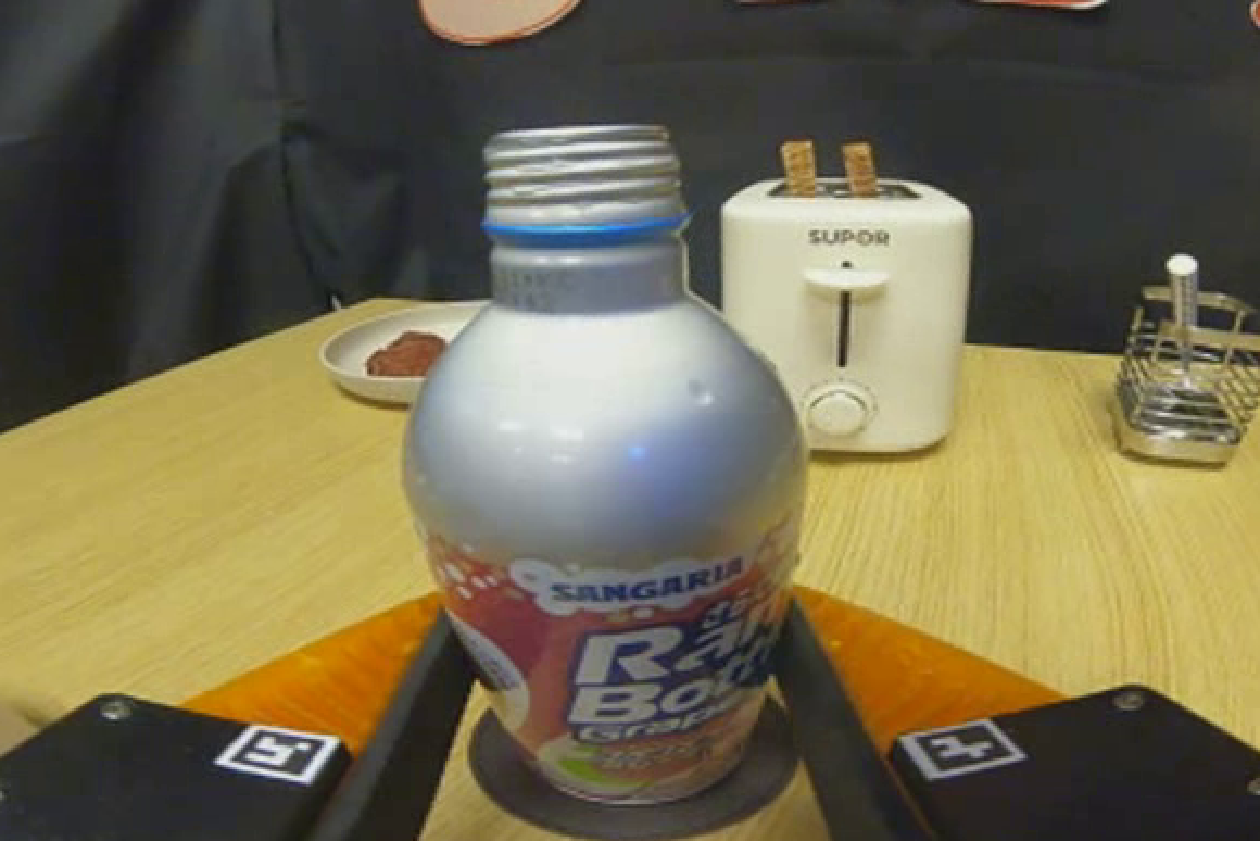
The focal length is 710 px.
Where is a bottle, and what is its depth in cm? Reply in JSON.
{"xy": [602, 479], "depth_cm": 9.2}
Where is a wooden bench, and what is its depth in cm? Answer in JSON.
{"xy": [1150, 587], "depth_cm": 21.8}
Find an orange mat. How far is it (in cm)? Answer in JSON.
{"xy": [933, 674], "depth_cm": 9.9}
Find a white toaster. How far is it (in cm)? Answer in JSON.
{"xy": [846, 309], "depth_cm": 33.7}
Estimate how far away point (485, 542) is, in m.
0.10
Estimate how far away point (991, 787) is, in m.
0.06
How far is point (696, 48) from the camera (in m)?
0.66
